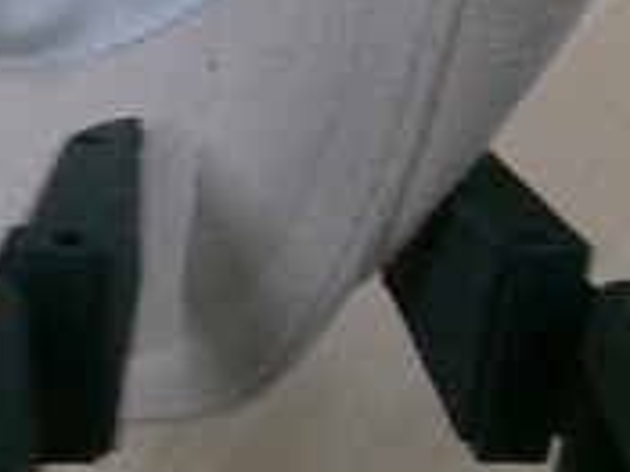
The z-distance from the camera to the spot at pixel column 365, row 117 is nine centimetres.
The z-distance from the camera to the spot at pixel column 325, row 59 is ten centimetres.
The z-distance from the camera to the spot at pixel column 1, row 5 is fifteen centimetres.
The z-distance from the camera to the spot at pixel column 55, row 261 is eight centimetres.
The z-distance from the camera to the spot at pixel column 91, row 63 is thirteen centimetres.
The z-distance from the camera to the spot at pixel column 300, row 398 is twenty-one centimetres.
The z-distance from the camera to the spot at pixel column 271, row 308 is eleven centimetres.
